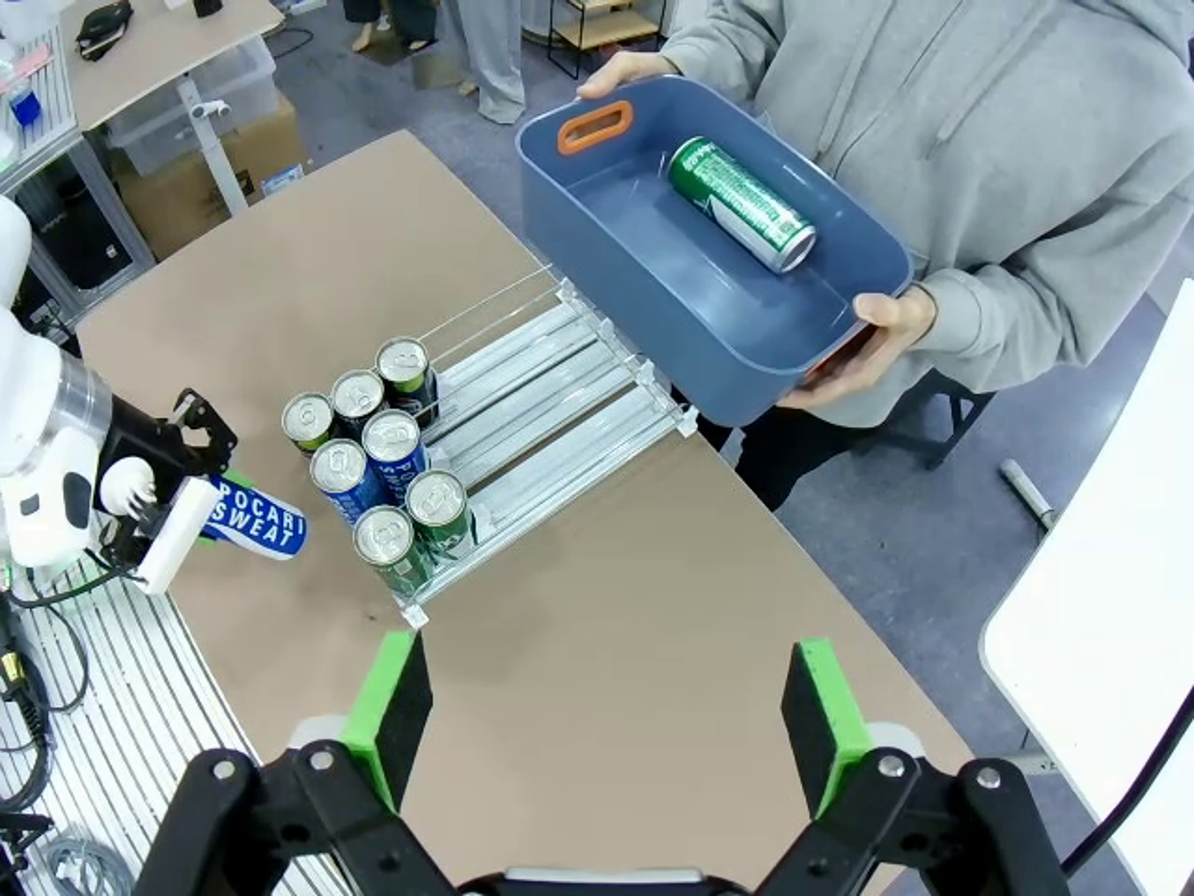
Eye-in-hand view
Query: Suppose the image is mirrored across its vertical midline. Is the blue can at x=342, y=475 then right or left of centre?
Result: right
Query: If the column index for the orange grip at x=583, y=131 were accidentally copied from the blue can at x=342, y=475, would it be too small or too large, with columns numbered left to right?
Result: too small
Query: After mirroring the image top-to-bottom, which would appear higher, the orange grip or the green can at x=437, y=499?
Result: the green can
